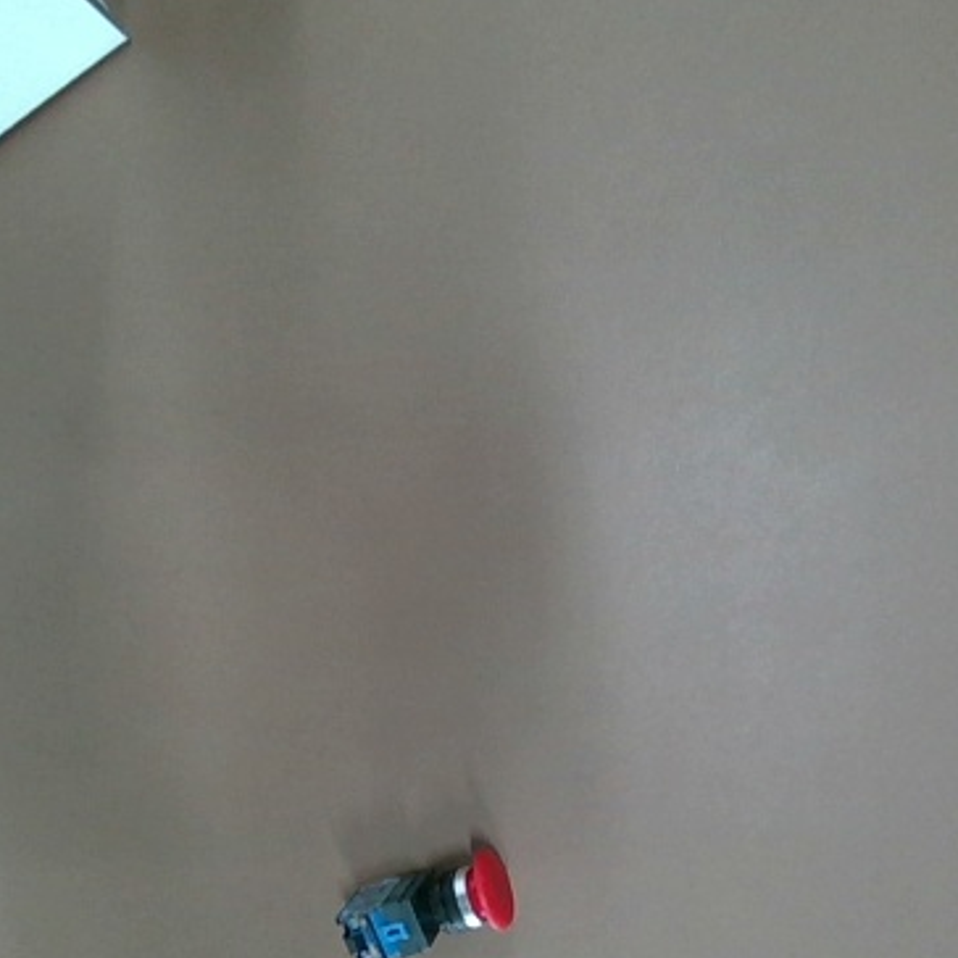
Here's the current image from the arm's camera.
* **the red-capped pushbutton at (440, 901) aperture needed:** 3.5 cm.
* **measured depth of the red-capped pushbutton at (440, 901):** 47.9 cm.
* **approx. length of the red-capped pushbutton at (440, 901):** 8.3 cm.
